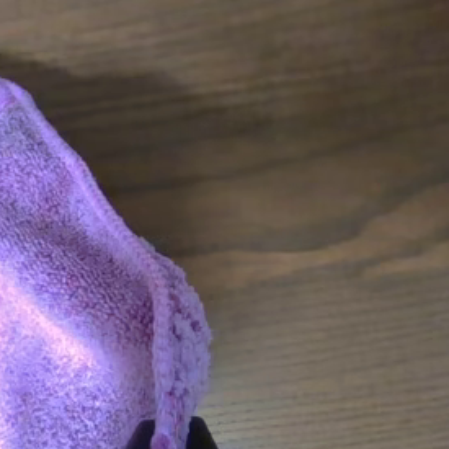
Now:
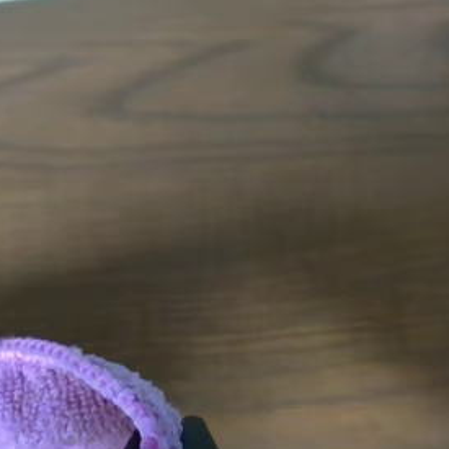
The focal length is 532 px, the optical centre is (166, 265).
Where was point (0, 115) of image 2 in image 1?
out of view
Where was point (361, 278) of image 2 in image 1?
[225, 28]
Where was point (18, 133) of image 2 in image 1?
out of view
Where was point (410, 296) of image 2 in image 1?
[284, 49]
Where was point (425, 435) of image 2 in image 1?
[288, 216]
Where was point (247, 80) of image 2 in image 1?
out of view
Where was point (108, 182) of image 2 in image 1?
out of view
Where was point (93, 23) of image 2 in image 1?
out of view
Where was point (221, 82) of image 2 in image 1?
out of view
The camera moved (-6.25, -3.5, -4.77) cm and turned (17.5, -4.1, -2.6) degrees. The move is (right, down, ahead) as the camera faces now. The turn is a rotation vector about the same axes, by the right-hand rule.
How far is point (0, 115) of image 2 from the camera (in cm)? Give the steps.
In image 1: out of view, so can't triangulate
Depth: about 35.2 cm
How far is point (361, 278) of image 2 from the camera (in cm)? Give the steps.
In image 1: (225, 28)
Lens distortion: small
Without the rotation = (225, 28) rotated by (-17.5, 4.1, 2.6) degrees = (264, 206)
Disparity in x = 264 - 361 = -97 px
Pixels from centre = 264 - 166 = 98 px
Depth = (focal length * move right - pixels from centre * move ahead) / disparity = (532 * (-6.25) - 98 * (-4.77)) / (-97) = (-3325 - (-467.46)) / (-97) = -2857.54 / (-97) = 29.5 cm
